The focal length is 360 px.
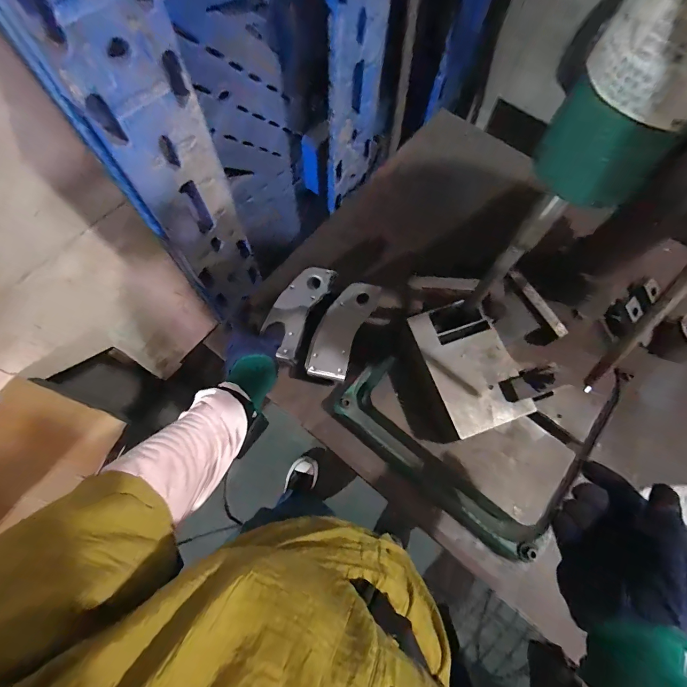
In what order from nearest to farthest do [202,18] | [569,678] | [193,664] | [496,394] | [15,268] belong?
[193,664] < [569,678] < [496,394] < [202,18] < [15,268]

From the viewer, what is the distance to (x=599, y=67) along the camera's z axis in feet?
0.68

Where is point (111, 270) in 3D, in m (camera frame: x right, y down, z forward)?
(-0.518, -0.163, 0.812)

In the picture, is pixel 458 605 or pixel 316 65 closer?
pixel 316 65

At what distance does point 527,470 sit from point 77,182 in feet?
2.92

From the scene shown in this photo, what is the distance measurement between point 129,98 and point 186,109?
83 millimetres

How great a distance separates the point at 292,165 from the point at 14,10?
1.939 feet

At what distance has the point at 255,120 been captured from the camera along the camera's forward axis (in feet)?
2.52

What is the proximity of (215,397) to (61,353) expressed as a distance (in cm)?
60.8

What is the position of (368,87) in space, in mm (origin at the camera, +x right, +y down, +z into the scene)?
(54, -547, 776)

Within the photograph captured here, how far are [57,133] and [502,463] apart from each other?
86.6 cm

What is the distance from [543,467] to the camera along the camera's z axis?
1.753 ft

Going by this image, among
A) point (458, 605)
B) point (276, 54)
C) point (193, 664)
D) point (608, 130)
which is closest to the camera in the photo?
point (193, 664)

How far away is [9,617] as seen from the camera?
0.17m

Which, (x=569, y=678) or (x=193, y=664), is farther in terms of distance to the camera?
(x=569, y=678)

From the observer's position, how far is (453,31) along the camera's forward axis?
893 mm

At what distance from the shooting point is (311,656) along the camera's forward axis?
191 mm

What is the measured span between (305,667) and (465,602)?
1.24 metres

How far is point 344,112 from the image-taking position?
771mm

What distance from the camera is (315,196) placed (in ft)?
3.52

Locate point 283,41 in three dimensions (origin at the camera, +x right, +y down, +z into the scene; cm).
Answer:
(-11.5, -58.4, 70.4)

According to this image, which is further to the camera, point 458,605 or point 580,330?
point 458,605

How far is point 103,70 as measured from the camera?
0.41 m
